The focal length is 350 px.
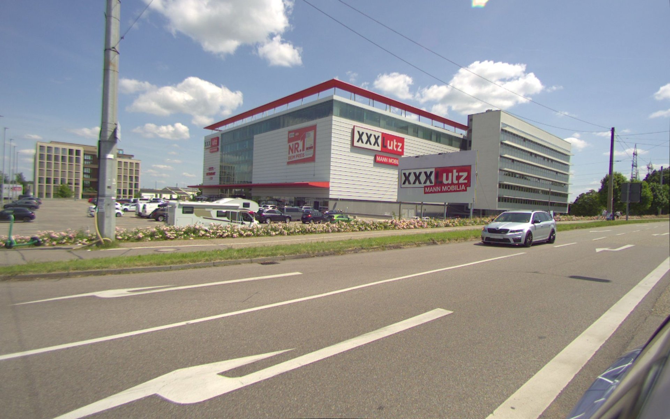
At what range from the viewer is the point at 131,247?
11.2 metres

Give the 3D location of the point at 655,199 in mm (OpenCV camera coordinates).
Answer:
(70462, -1245, 75159)

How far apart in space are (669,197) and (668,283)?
9487 cm

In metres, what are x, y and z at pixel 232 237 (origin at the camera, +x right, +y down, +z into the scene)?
(-4.06, 1.28, 14.30)

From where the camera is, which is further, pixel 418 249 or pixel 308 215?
pixel 308 215

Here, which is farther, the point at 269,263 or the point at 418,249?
the point at 418,249

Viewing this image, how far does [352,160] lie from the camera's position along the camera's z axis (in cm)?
7774

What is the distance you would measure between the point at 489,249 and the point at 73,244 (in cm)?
1476

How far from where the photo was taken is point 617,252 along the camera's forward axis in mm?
11717

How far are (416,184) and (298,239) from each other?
69.4 feet

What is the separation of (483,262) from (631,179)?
2815 inches

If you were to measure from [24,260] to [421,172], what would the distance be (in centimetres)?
2859

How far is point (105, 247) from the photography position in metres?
10.8

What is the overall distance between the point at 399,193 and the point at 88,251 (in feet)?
90.7

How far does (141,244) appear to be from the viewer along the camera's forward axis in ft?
39.0

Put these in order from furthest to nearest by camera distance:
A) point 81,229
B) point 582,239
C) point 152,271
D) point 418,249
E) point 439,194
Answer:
point 439,194
point 582,239
point 81,229
point 418,249
point 152,271

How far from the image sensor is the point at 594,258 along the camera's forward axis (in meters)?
10.1

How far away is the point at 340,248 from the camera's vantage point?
1116 centimetres

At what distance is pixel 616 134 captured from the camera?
43.7 meters

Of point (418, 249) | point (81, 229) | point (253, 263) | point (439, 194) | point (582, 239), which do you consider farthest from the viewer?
point (439, 194)

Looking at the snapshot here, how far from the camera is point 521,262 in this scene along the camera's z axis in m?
9.32

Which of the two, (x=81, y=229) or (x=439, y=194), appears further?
(x=439, y=194)

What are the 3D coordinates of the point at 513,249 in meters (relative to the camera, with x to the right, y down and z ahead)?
(6.50, 1.50, 12.30)
